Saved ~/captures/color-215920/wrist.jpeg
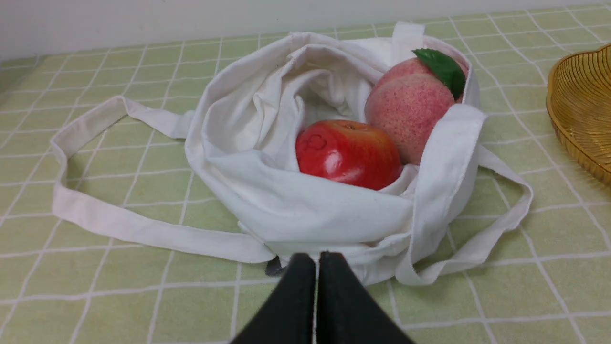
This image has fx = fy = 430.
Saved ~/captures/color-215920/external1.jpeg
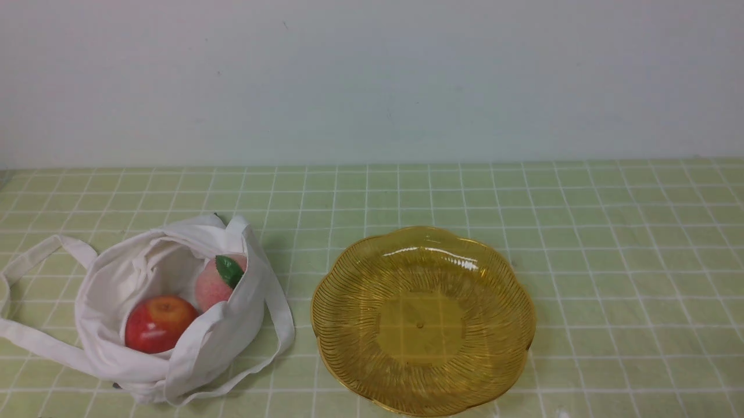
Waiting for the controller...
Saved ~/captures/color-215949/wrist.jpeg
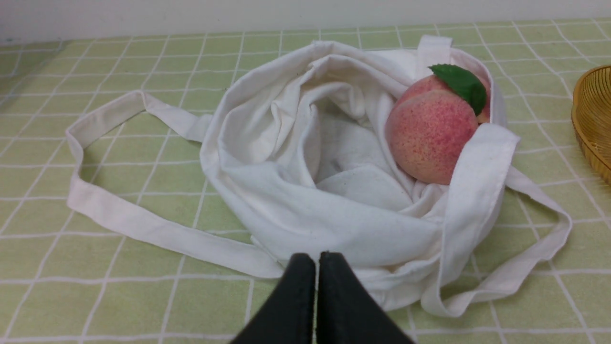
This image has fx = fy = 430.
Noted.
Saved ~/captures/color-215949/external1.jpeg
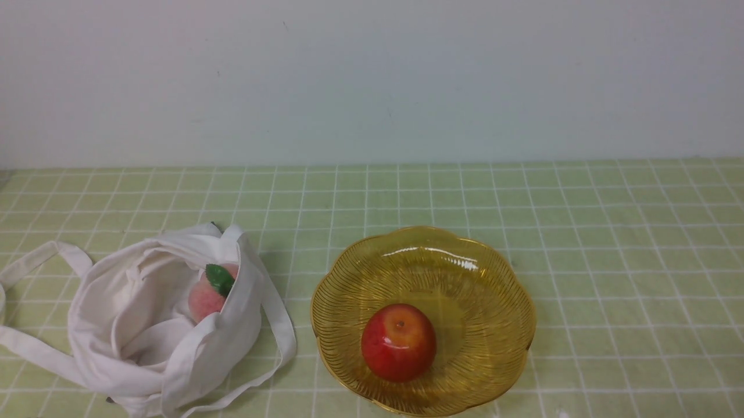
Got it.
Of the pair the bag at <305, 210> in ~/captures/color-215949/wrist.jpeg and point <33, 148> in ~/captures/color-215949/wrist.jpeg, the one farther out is point <33, 148> in ~/captures/color-215949/wrist.jpeg.
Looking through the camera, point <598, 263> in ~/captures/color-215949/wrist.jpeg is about 273 mm away.
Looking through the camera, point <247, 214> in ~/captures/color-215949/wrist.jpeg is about 252 mm away.
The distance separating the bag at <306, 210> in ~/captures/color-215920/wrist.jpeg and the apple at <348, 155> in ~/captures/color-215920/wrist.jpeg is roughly 45 mm.
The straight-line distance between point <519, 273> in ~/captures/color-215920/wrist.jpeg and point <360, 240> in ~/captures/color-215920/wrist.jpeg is 113 mm.
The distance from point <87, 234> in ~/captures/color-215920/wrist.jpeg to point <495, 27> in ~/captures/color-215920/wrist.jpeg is 504 mm.
